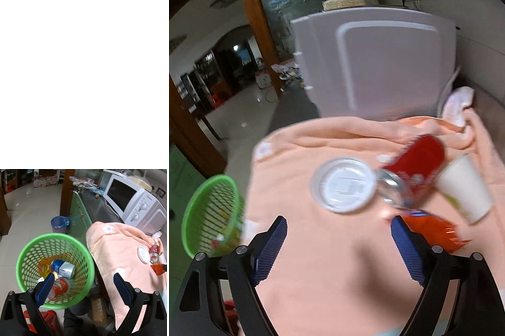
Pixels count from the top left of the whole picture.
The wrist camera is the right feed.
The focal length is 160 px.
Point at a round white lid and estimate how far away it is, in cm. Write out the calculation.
Location: (344, 184)
Endpoints: (325, 208), (362, 160)
Size in the image = sqrt((362 - 325)^2 + (208 - 160)^2) = 61 px
Physical size: about 9.4 cm
Distance from the camera = focal length * physical size / size in the image = 160 * 9.4 / 61 = 24.7 cm
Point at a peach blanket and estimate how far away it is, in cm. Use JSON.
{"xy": [333, 271], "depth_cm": 17.4}
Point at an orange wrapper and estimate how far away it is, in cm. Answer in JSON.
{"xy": [434, 232], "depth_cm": 12.8}
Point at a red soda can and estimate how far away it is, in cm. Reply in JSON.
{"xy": [413, 165], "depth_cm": 17.5}
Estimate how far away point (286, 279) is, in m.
0.174
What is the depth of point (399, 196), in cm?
17.5
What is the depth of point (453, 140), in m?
0.237
